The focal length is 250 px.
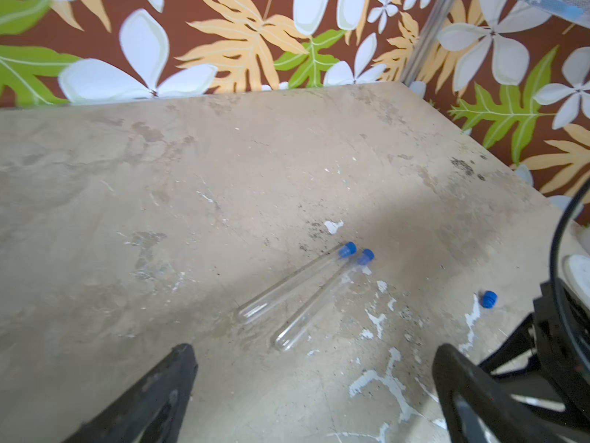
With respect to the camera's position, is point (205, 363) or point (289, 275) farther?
point (289, 275)

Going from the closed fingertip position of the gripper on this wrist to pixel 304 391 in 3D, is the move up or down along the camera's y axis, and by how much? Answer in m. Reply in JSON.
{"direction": "down", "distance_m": 0.095}

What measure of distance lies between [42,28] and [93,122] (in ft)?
0.366

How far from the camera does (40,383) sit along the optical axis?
201mm

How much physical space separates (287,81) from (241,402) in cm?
57.2

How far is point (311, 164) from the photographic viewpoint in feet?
1.357

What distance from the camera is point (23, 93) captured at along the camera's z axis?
37.4cm

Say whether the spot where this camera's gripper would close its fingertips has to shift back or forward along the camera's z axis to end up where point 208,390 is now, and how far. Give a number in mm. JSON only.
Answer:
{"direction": "forward", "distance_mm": 121}

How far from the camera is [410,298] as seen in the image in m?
0.305

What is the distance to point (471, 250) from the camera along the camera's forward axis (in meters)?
0.377

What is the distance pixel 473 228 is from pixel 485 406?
434mm

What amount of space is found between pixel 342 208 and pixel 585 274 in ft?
1.475

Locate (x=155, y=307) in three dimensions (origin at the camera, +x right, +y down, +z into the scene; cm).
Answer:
(-12.9, 7.5, 24.5)

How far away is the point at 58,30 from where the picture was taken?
0.347 metres

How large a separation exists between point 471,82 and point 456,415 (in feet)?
2.729

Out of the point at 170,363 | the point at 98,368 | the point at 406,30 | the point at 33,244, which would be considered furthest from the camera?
the point at 406,30

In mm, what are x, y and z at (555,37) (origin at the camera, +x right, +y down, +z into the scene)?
(567, -375, 489)

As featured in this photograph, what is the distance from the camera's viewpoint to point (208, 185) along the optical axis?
34.2 centimetres

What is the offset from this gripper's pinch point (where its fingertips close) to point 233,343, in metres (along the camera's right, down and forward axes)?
(-0.065, 0.058, 0.144)

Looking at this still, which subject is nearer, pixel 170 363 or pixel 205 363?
pixel 170 363

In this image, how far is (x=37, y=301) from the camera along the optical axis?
231mm

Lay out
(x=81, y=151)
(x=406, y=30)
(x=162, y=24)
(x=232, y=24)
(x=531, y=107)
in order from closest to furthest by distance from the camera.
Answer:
1. (x=81, y=151)
2. (x=162, y=24)
3. (x=232, y=24)
4. (x=531, y=107)
5. (x=406, y=30)

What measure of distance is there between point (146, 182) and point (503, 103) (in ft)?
2.664

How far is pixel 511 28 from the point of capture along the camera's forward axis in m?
0.545

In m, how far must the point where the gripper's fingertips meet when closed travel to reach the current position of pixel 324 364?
0.170

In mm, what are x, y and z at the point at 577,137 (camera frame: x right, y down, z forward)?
(634, -177, 502)

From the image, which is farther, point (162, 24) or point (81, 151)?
point (162, 24)
